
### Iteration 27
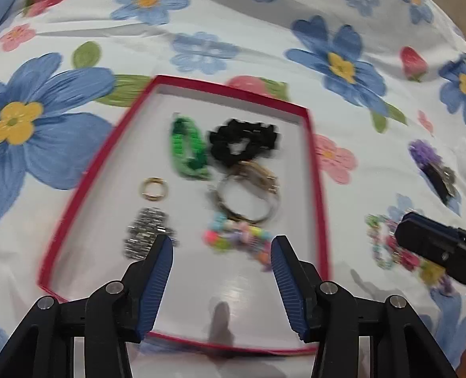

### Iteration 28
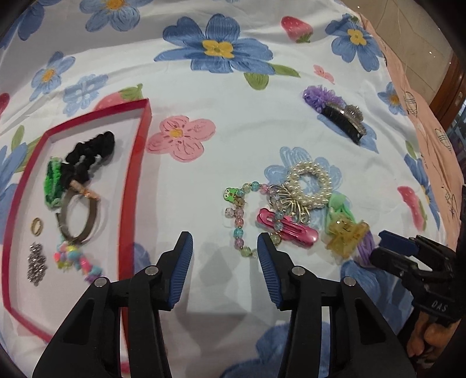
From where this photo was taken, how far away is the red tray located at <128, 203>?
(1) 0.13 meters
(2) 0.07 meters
1
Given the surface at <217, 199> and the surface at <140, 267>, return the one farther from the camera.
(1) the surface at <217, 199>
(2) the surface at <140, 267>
1
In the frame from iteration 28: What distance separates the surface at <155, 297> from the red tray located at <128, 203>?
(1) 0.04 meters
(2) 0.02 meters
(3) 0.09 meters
3
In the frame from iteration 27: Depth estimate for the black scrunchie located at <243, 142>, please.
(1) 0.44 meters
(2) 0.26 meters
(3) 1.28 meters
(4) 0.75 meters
2
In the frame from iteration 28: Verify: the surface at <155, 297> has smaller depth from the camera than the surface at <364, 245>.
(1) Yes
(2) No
1
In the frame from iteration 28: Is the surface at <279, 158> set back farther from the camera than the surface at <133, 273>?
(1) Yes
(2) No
1
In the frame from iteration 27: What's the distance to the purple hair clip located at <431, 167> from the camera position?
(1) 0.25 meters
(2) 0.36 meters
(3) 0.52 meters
2
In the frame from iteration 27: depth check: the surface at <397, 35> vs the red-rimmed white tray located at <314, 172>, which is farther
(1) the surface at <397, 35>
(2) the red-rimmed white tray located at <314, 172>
1
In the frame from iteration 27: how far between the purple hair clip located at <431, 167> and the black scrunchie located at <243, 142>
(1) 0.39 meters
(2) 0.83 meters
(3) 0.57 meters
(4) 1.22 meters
1
